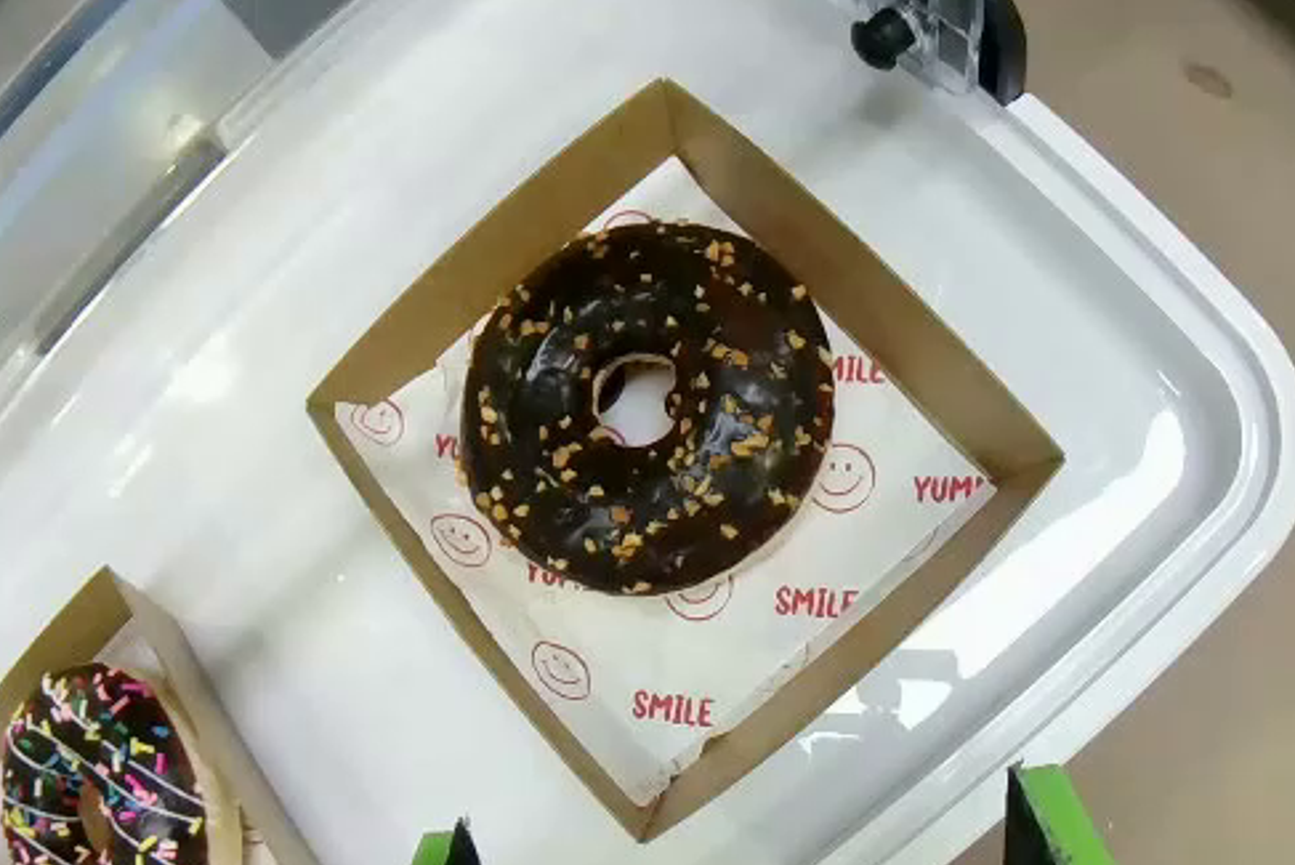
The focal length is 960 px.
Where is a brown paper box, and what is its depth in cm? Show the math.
Location: (660, 123)
Opposite edges: (476, 224), (868, 669)
Apparent size = √((868 − 476)² + (669 − 224)²) = 593 px
Physical size ≈ 14.8 cm
Depth = focal length × physical size ÷ apparent size = 960 × 14.8 ÷ 593 = 24.0 cm
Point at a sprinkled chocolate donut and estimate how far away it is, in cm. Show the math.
Location: (660, 517)
Opposite edges: (464, 408), (833, 408)
Apparent size = 833 − 464 = 369 px
Physical size ≈ 8.8 cm
Depth = focal length × physical size ÷ apparent size = 960 × 8.8 ÷ 369 = 22.9 cm
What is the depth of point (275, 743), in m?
0.250
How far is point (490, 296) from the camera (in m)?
0.245
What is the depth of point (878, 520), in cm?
22.3
